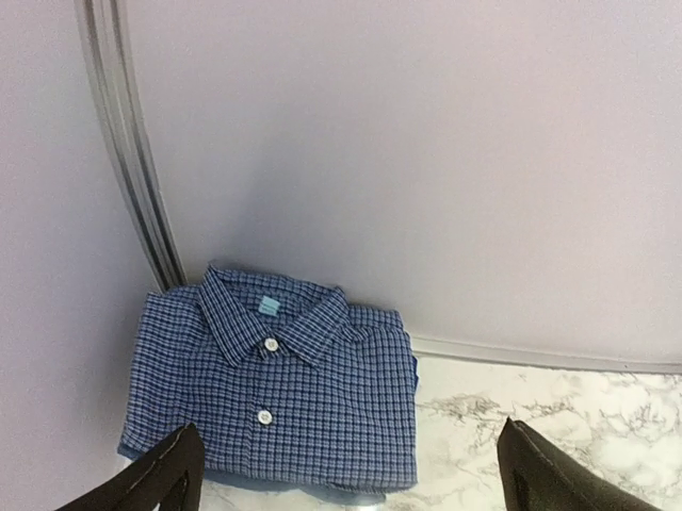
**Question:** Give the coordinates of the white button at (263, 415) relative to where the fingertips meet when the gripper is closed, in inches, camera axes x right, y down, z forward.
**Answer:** (-3.2, 3.6, 8.6)

